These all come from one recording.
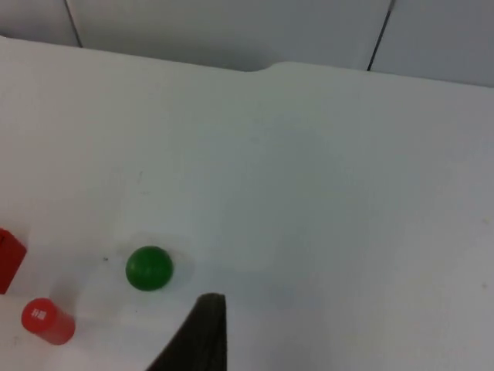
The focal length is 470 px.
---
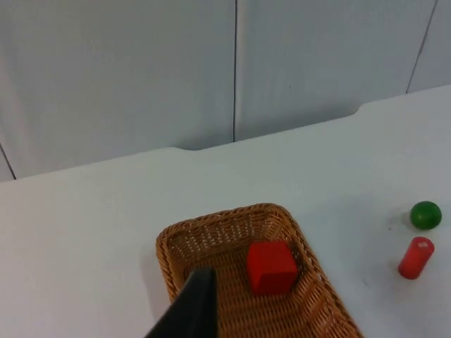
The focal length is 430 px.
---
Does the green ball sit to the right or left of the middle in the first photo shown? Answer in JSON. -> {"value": "left"}
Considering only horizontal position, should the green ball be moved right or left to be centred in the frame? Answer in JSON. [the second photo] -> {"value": "left"}
